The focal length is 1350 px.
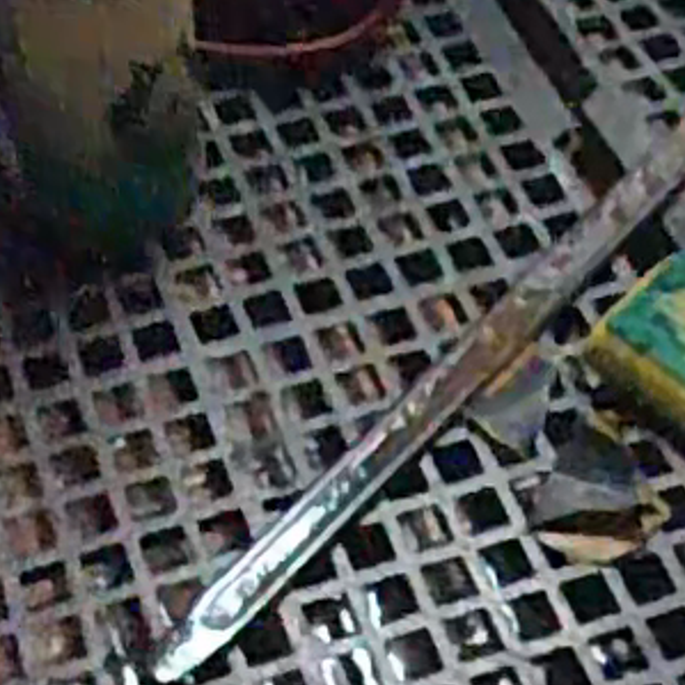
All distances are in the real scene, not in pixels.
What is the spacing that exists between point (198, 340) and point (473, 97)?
0.202 metres

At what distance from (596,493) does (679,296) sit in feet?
0.316

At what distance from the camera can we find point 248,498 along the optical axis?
55.4cm

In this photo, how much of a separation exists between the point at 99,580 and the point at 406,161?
25.8 cm

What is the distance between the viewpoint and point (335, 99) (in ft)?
2.234

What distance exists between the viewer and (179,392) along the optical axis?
1.907 ft

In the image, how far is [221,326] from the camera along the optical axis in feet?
1.970

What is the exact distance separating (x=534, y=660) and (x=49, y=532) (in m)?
0.198

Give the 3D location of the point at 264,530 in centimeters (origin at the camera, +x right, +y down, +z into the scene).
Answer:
(-3.1, 7.5, 53.8)

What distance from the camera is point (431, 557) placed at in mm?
547

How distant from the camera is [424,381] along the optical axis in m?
0.586

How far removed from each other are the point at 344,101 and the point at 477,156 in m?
0.072

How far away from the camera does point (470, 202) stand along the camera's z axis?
2.139ft

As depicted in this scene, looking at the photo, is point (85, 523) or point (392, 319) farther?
point (392, 319)

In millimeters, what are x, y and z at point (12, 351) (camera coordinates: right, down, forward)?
(-142, 4, 575)

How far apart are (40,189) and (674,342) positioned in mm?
279

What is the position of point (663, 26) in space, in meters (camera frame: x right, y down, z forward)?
(0.168, -0.166, 0.726)

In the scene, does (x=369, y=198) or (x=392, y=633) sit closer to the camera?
(x=392, y=633)

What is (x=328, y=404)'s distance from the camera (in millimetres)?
585

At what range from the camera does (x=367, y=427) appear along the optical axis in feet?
1.890

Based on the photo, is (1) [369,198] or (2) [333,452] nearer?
(2) [333,452]

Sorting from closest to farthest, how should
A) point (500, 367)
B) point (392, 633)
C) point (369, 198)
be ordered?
point (392, 633) < point (500, 367) < point (369, 198)

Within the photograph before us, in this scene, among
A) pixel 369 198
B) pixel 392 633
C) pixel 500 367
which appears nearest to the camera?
pixel 392 633
